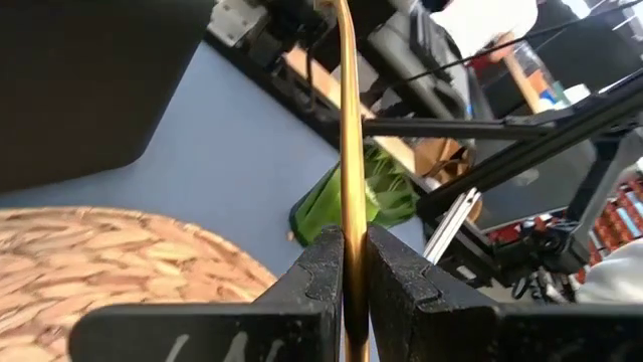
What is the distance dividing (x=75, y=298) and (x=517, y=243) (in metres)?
0.670

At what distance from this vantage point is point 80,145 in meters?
0.201

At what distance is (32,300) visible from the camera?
0.597ft

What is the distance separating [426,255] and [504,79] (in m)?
2.308

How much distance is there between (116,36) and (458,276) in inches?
25.25

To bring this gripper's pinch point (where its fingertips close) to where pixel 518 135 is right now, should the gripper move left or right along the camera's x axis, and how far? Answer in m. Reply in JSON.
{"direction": "right", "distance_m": 0.246}

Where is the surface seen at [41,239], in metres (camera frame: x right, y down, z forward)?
(-0.174, 0.034, 0.198)

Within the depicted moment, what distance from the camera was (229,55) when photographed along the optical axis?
417 mm

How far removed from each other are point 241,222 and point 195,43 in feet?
0.561

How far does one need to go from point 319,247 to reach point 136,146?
0.692 ft

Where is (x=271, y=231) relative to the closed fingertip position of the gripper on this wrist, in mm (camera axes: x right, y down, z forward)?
(-63, 29, 219)

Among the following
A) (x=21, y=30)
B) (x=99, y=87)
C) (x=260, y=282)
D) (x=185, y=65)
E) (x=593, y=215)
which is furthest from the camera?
(x=593, y=215)

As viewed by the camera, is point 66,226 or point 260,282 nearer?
point 66,226

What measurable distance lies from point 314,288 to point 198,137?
30.0 cm

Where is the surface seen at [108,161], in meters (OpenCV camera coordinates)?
(-0.156, -0.016, 0.232)

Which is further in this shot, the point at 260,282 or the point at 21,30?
the point at 260,282

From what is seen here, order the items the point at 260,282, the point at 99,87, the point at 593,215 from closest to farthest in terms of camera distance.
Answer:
the point at 99,87, the point at 260,282, the point at 593,215

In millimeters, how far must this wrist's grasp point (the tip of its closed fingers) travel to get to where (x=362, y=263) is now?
18

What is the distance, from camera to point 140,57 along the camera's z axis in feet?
0.545

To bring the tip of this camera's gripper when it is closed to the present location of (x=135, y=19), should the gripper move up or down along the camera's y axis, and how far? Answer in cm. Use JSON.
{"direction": "up", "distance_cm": 9.4}

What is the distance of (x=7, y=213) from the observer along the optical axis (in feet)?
0.639

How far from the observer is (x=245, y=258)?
28.5 cm

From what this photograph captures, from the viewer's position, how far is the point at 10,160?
7.02 inches

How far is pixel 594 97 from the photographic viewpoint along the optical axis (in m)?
0.390

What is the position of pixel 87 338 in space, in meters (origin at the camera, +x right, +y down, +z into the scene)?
(-0.025, 0.016, 0.034)

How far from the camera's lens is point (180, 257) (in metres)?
0.248

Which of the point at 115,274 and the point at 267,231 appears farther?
the point at 267,231
